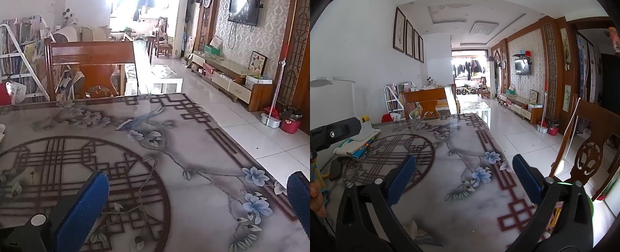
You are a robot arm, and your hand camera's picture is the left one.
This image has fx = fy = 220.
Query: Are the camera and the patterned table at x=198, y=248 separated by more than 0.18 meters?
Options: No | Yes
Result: Yes
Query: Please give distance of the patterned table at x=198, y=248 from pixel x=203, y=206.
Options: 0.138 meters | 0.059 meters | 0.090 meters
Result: 0.090 meters
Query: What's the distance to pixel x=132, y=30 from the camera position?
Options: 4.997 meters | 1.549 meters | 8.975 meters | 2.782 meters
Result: 4.997 meters
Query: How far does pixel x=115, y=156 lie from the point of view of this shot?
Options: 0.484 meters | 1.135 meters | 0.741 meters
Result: 0.484 meters
